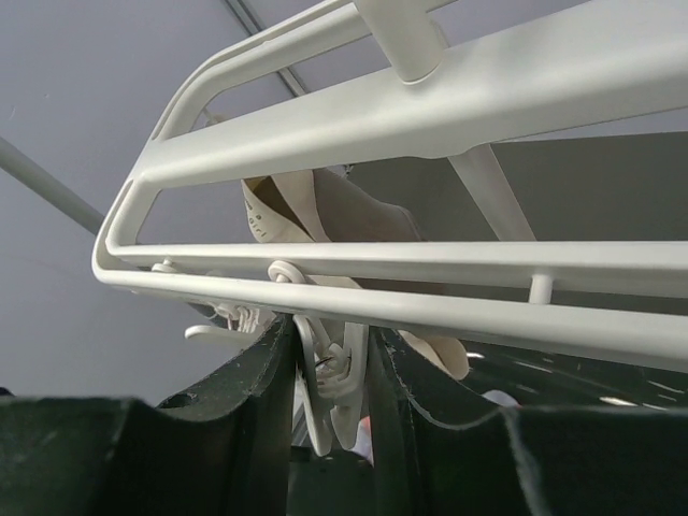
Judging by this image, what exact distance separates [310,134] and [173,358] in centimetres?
81.4

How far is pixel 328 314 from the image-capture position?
0.11m

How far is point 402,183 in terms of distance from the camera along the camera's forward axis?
879 millimetres

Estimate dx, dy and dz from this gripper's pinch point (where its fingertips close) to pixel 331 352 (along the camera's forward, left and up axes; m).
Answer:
(-0.022, 0.000, -0.006)

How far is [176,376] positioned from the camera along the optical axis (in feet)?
2.79

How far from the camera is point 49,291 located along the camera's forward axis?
0.67m

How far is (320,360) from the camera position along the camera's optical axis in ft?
0.41

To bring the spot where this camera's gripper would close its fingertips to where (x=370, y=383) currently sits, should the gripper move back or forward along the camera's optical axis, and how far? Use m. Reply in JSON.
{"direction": "back", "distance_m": 0.032}

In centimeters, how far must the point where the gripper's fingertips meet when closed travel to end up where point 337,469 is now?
16.1

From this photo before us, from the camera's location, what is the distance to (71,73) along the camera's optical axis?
647 mm

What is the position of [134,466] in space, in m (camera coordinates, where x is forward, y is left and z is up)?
(0.034, 0.017, -0.016)

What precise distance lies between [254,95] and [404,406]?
3.033 ft

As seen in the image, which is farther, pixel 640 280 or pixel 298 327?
pixel 298 327

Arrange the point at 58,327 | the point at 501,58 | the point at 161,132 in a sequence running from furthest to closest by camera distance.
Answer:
the point at 58,327
the point at 161,132
the point at 501,58

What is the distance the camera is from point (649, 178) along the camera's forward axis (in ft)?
1.95

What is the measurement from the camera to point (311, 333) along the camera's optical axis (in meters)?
0.12

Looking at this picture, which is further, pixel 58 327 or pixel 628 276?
pixel 58 327

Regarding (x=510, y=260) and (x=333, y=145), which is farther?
(x=333, y=145)

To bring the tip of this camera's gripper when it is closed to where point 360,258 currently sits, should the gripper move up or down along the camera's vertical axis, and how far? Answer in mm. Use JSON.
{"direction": "up", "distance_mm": 22}

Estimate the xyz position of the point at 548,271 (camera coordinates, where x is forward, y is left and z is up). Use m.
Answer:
(0.084, -0.041, -0.001)

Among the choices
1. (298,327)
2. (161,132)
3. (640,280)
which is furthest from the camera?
(161,132)

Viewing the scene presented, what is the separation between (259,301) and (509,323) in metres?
0.07

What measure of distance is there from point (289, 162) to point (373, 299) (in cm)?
6.6

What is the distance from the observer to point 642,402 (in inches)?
17.37

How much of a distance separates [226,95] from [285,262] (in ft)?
2.70

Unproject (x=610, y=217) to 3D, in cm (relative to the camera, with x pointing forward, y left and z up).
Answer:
(59.2, -38.1, 6.9)

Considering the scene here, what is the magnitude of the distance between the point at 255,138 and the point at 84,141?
0.67m
